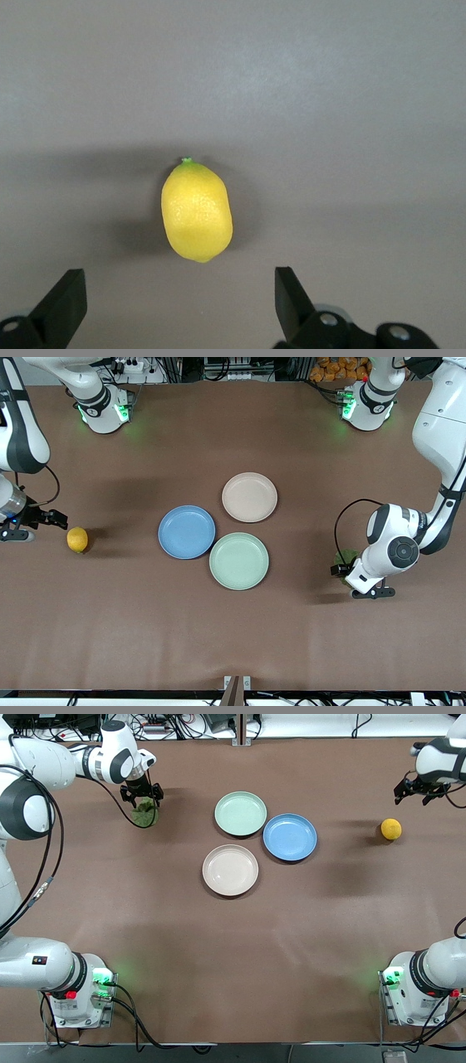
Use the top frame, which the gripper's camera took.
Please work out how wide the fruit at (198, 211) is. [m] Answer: 0.056 m
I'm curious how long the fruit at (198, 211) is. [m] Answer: 0.092 m
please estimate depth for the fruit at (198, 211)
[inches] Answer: 10.0 in
